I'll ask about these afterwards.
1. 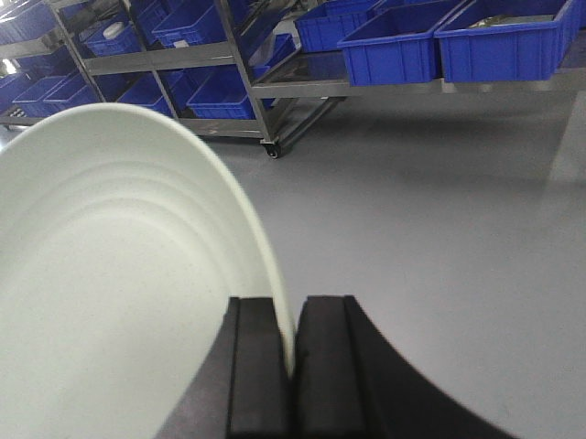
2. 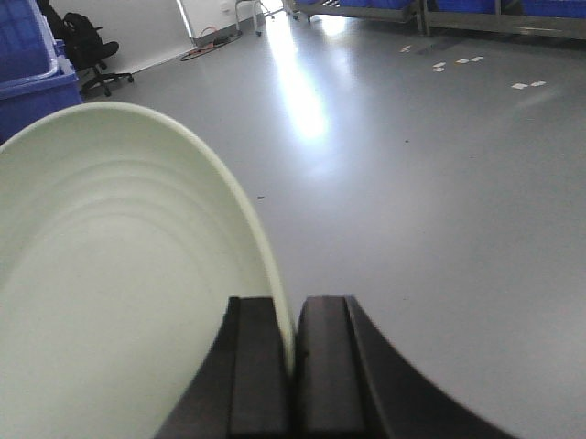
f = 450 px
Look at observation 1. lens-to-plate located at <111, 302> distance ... 0.20 metres
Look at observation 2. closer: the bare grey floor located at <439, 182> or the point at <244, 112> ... the bare grey floor located at <439, 182>
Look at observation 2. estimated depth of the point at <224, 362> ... 0.09 metres
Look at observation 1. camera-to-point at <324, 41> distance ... 2.22 metres
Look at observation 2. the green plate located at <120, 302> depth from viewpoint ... 0.19 metres
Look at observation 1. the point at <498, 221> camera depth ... 1.50 metres
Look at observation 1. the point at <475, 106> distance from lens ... 2.17 metres
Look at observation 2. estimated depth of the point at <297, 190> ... 2.03 metres
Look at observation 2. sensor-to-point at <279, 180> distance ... 2.15 metres
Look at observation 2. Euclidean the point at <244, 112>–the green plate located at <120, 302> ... 2.96 metres
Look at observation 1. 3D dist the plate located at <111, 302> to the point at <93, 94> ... 3.20 metres
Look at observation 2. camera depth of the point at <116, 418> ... 0.18 metres
